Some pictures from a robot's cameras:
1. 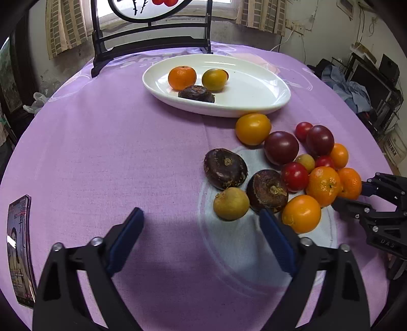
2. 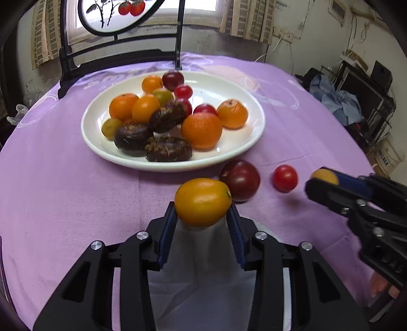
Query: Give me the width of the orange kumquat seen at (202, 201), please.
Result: Approx. 4.1 cm
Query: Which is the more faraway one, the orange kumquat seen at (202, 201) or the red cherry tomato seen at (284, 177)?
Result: The red cherry tomato
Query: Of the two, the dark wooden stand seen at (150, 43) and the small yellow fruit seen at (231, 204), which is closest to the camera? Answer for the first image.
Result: The small yellow fruit
